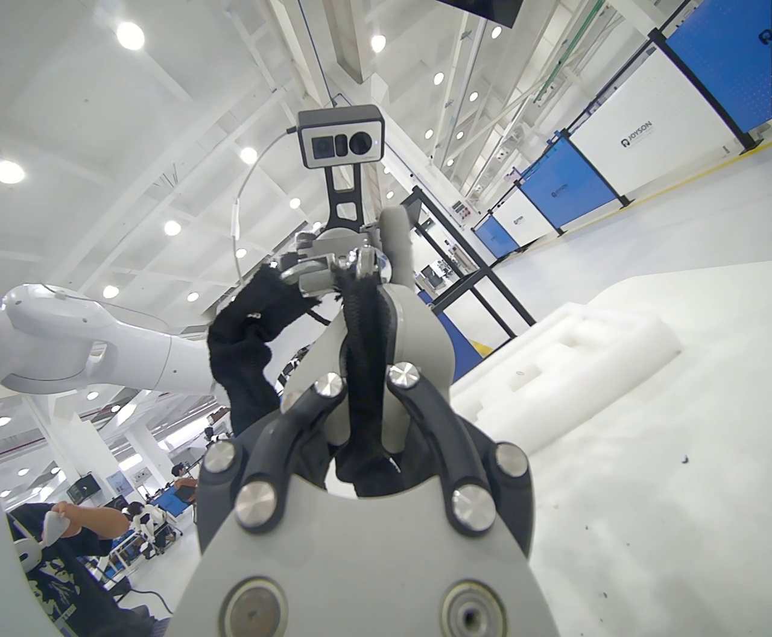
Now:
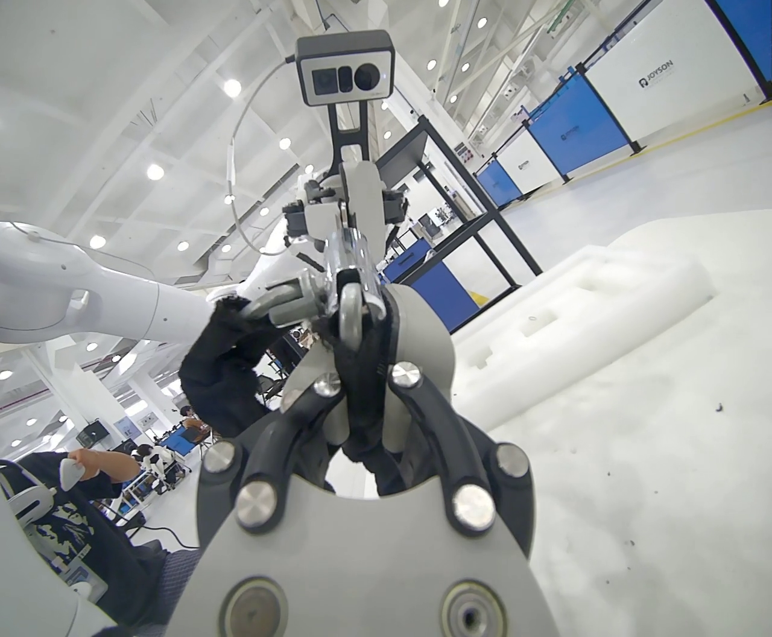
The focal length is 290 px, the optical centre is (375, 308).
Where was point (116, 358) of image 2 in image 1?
[115, 408]
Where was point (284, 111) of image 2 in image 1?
[295, 175]
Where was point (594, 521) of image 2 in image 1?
[573, 575]
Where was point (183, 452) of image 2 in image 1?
[175, 513]
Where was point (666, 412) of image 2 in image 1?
[638, 465]
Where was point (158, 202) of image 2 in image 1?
[173, 256]
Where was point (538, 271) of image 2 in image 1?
[532, 323]
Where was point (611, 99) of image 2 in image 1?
[595, 159]
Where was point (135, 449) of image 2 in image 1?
[125, 506]
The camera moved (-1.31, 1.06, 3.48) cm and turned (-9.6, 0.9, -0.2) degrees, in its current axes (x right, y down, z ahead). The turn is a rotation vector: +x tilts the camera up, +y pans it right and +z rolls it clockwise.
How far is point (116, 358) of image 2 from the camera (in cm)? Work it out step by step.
Same point in image 1: (115, 408)
Lens distortion: too large to triangulate
Depth ≈ 574.3 cm
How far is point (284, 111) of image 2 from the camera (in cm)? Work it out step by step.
Same point in image 1: (295, 175)
Lens distortion: small
With the camera's turn undone = (295, 175) rotated by (9.6, -0.9, 0.2) degrees = (282, 109)
Disparity in x = 282 - 284 = -2 px, too small to triangulate
Depth ≈ 504.9 cm
